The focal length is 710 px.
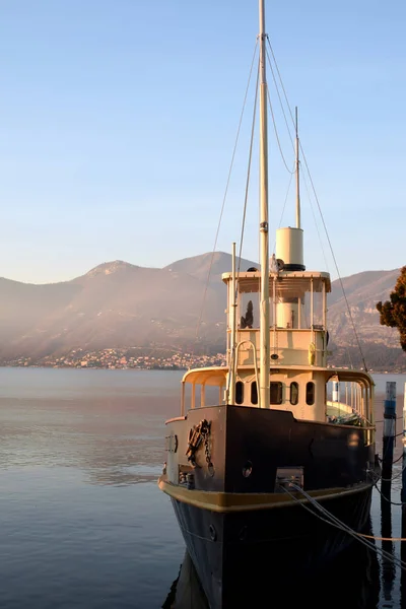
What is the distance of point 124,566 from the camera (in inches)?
793

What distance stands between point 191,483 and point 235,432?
7.27ft

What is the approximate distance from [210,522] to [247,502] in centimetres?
97

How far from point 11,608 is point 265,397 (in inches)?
304

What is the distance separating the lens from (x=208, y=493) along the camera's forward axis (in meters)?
15.3

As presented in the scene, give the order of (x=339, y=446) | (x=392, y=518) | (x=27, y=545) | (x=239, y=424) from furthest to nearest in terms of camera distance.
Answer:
(x=392, y=518) > (x=27, y=545) > (x=339, y=446) > (x=239, y=424)

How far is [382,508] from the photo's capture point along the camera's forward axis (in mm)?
27375

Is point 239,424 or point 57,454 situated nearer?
point 239,424

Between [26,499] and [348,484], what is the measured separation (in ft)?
50.4

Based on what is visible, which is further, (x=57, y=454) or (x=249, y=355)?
(x=57, y=454)

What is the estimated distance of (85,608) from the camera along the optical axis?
55.5 feet

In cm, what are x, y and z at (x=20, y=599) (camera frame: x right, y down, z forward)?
(-444, 718, 1741)

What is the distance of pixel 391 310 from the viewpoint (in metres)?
33.0

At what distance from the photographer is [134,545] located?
22.3 metres

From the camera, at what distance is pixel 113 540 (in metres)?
22.9

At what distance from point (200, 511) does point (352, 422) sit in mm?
7362

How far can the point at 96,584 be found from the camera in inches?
736

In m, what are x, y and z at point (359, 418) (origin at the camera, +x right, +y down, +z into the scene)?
(4.93, 3.59, 22.47)

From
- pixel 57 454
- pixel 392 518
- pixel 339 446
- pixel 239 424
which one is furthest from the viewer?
pixel 57 454

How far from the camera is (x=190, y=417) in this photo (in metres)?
17.1

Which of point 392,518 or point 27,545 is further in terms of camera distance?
point 392,518

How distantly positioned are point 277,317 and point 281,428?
22.4ft

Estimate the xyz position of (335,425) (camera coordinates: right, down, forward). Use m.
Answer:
(3.26, 2.99, 17.59)
